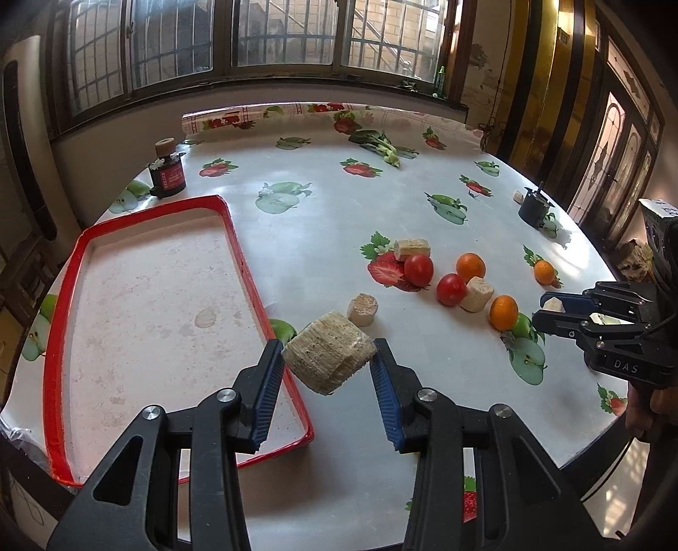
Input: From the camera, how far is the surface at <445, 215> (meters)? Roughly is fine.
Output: 0.37 meters
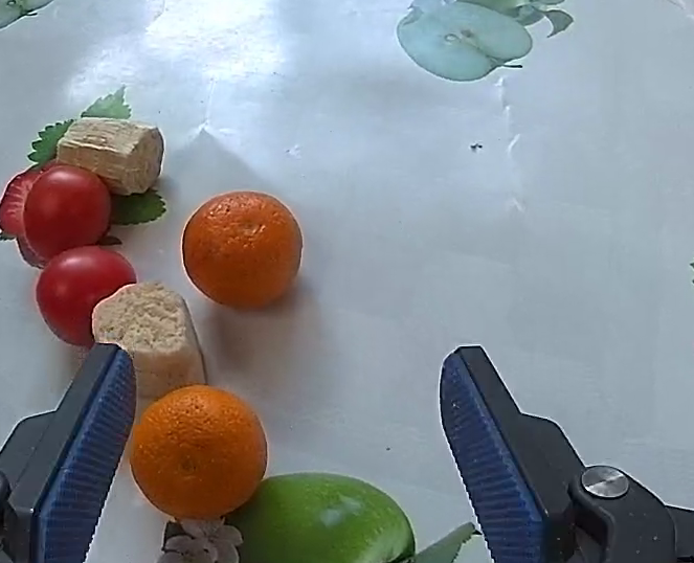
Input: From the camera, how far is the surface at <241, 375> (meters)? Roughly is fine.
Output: 0.19 meters
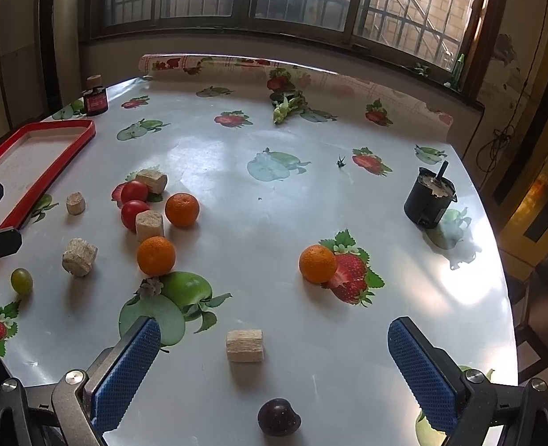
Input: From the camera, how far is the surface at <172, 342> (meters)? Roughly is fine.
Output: 0.19 meters
